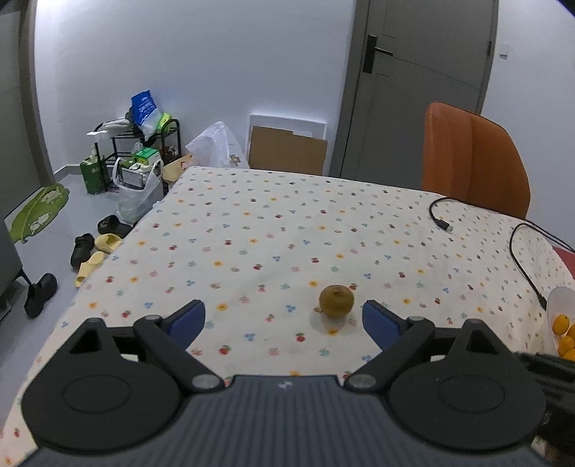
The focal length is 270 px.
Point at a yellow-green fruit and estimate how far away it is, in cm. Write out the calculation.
Position in the image: (337, 301)
Edge pixels: (318, 301), (354, 303)
Size in pixels = √((354 - 318)² + (303 - 301)²) = 36 px
Physical size ≈ 2.9 cm
Distance from the camera = focal length · physical size / size in pixels = 270 · 2.9 / 36 = 21.8 cm
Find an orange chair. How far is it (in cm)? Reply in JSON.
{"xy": [474, 162], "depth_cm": 52.7}
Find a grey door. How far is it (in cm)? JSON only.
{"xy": [424, 83], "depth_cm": 119.6}
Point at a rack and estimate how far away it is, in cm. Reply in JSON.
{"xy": [163, 134], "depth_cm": 142.7}
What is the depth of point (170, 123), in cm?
143.3
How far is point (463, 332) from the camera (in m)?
0.08
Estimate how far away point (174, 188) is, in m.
0.36
